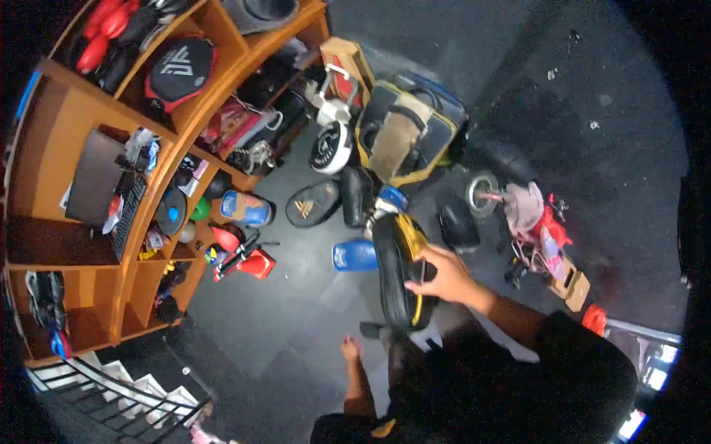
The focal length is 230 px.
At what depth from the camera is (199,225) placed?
1.363 m

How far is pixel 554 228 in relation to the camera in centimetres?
100.7

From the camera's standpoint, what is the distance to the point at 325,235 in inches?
53.02

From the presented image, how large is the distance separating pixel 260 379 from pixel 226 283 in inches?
29.29

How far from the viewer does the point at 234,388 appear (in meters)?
1.291

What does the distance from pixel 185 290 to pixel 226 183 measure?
915 millimetres

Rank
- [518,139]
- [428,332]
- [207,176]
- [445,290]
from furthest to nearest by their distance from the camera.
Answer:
1. [207,176]
2. [518,139]
3. [428,332]
4. [445,290]

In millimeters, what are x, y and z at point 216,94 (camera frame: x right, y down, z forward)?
(-564, -581, 744)

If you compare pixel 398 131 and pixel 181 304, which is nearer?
pixel 398 131

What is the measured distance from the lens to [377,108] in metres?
1.049

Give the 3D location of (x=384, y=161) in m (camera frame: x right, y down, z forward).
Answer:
(0.207, -0.371, 1.219)

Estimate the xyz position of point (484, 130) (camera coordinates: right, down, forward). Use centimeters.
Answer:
(74.6, -53.2, 99.0)

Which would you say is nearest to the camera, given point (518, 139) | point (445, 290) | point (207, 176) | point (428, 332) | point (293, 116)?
point (445, 290)

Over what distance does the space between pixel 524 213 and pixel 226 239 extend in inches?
65.75

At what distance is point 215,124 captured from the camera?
981 millimetres

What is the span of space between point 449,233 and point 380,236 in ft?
2.769

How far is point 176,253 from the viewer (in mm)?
1310

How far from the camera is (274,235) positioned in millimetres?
1430

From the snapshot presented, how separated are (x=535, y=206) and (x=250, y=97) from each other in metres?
1.474

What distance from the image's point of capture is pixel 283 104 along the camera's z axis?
120.2 centimetres

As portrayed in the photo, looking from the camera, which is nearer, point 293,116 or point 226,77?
point 226,77

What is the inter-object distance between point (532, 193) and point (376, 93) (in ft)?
2.891

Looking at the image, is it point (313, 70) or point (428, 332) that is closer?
point (428, 332)
